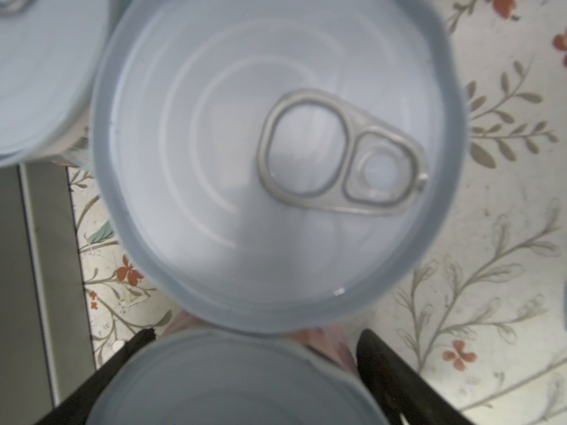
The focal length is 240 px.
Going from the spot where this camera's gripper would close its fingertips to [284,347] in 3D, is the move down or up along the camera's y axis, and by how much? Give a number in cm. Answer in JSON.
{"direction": "up", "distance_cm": 2.2}

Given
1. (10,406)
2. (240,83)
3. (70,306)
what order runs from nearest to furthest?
(240,83) → (10,406) → (70,306)

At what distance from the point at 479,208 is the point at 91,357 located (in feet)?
0.633

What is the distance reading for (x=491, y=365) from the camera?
0.368 feet

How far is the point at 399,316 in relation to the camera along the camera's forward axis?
11.2 cm

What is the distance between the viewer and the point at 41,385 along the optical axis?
0.301 feet

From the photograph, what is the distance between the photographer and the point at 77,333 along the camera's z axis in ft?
0.354

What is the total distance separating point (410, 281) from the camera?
11.1cm

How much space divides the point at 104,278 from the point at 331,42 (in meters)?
0.135

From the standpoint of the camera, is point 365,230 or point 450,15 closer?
point 365,230

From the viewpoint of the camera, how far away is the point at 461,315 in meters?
0.111

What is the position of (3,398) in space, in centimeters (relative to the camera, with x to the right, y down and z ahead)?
(-10.5, 6.6, 7.9)

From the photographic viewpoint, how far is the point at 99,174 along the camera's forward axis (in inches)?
1.85

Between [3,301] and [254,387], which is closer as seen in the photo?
[254,387]

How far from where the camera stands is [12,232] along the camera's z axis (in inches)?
3.39

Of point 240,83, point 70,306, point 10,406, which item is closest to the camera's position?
point 240,83

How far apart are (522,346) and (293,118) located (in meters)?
0.134

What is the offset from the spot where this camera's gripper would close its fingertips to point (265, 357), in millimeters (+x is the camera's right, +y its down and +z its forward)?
(8, -20, -44)

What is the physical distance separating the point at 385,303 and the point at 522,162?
77 mm

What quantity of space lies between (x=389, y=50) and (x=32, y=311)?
15.1 cm

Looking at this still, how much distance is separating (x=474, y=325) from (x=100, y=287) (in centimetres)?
17.3

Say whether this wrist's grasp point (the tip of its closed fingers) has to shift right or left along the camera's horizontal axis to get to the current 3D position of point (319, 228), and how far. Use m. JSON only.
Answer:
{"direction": "right", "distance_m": 0.019}

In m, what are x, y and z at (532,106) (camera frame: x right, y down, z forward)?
(0.098, -0.040, 0.107)

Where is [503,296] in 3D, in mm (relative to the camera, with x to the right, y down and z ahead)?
(90, 33, 111)

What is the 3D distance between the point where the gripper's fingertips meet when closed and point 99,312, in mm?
85

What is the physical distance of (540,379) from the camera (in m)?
0.112

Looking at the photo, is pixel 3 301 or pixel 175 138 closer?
pixel 175 138
